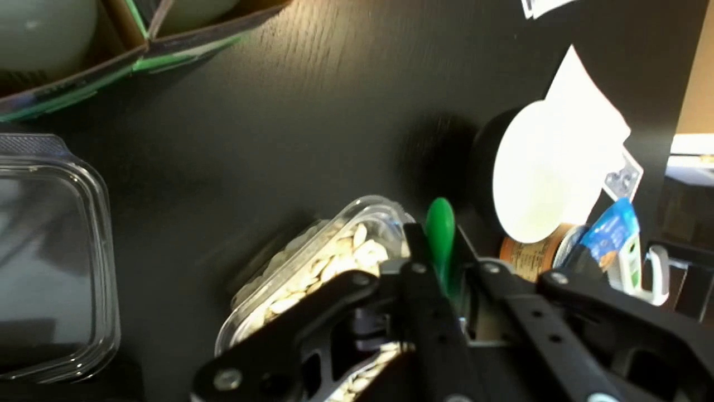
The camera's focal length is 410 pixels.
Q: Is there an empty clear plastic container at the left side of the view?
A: Yes, a clear plastic container with nothing visible in it sits at the left edge.
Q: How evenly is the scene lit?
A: Unevenly, with dark shadows and overexposed white areas
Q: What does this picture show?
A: A black gripper holds a green utensil over a clear container of pale seeds on a dark wood-grain table, with other containers and assorted items around it.
Q: So which is further, the spot at (x=449, y=191) or the green spoon at (x=440, y=228)?
A: the spot at (x=449, y=191)
